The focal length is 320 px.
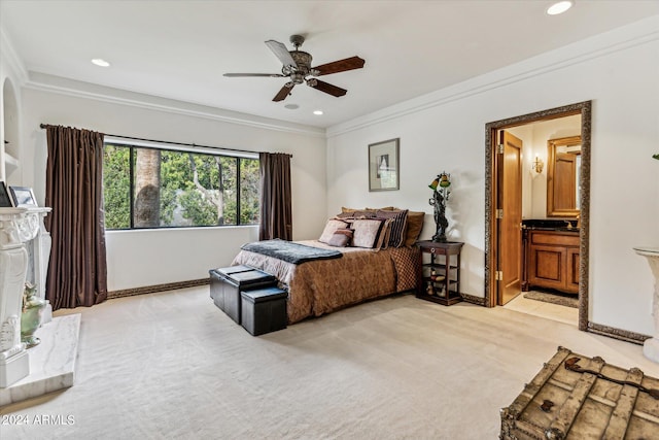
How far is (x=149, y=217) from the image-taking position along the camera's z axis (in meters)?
4.54

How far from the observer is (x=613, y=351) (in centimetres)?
254

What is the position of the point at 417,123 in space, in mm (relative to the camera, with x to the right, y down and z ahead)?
(1254, -1379, 4496)

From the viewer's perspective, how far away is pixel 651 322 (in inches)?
104

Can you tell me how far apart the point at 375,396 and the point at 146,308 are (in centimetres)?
299

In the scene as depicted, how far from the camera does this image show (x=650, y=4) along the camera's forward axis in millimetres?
2379

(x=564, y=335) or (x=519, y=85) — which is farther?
(x=519, y=85)

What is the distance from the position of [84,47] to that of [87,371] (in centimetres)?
289

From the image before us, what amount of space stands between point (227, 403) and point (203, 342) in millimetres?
985

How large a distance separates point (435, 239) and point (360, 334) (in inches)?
68.7

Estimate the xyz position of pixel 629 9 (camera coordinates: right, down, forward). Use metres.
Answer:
(2.33, -1.63, 2.45)

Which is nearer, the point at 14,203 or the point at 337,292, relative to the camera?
the point at 14,203

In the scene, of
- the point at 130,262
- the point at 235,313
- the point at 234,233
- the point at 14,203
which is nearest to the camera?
the point at 14,203

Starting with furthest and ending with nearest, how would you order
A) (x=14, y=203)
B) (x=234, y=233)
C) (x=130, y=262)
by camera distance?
(x=234, y=233) → (x=130, y=262) → (x=14, y=203)

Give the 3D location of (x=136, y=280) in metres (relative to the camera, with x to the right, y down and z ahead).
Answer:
(-2.63, 0.83, 4.29)

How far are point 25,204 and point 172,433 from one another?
257 cm

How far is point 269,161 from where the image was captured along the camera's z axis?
5387mm

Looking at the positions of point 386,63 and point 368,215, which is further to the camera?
point 368,215

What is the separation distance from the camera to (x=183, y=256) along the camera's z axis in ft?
15.4

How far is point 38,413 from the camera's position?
184cm

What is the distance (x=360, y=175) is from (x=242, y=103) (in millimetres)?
2228

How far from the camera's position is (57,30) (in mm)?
2711

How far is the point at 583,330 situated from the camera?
297cm
